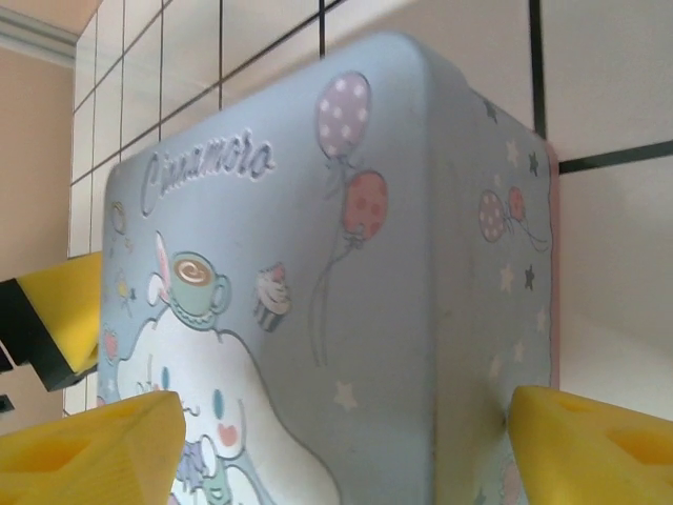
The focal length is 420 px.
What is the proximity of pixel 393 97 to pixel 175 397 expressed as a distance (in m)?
0.077

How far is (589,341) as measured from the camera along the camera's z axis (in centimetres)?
11.8

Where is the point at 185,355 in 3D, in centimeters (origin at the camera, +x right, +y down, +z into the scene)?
(-4.6, 3.0, 12.6)

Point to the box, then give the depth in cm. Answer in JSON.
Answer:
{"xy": [347, 274], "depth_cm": 8.0}

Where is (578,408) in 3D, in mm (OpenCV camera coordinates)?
(45, 28, 77)

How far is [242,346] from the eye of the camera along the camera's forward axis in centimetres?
10.4

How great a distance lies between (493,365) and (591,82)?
3.57 inches

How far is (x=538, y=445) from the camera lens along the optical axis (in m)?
0.081

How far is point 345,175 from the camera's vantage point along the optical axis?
8.1 cm

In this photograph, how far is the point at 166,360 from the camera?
13.6 cm

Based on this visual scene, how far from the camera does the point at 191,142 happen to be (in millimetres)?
129

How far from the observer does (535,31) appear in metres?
0.131

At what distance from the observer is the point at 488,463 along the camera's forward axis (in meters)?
0.084

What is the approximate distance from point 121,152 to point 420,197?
16.82 inches

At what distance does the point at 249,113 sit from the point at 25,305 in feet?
0.565

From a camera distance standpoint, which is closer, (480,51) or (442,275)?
(442,275)

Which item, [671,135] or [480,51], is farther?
[480,51]

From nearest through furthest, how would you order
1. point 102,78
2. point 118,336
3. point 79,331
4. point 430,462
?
point 430,462
point 118,336
point 79,331
point 102,78
